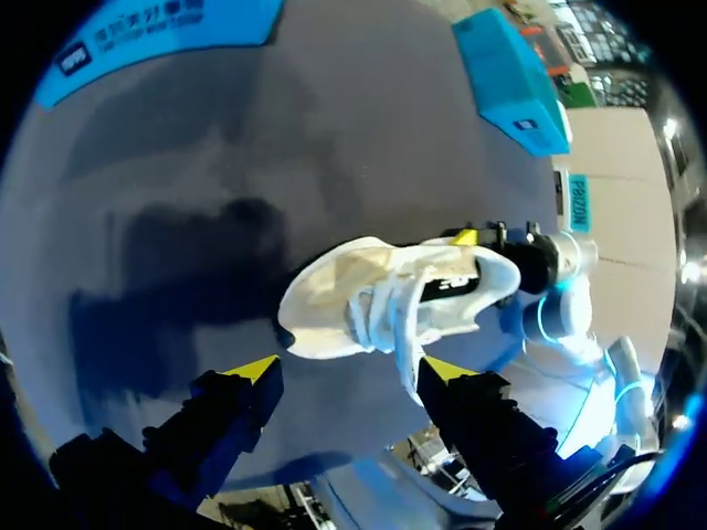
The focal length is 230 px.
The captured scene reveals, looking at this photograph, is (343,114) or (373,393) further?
(373,393)

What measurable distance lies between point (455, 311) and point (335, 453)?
0.298 m

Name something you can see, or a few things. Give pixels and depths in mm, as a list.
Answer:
- white shoe (387, 299): 188 mm

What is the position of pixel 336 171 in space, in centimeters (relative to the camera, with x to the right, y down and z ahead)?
(-1.6, -10.7, 23.8)

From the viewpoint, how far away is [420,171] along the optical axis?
0.291m

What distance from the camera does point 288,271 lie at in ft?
0.762

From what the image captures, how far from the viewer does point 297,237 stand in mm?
231

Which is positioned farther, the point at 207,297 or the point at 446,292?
the point at 446,292

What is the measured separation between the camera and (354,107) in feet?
0.763

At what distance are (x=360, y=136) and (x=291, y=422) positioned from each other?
0.372 m

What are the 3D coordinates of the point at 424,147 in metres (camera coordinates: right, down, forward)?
(0.105, -0.175, 0.289)

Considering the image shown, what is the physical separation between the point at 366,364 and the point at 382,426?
153 millimetres

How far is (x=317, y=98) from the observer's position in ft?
0.692

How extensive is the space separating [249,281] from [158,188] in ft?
0.444

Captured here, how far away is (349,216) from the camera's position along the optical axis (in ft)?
0.834

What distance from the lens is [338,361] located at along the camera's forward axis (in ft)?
0.906

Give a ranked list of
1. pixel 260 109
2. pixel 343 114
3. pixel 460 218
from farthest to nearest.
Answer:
pixel 460 218
pixel 343 114
pixel 260 109

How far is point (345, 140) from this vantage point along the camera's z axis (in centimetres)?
23.6
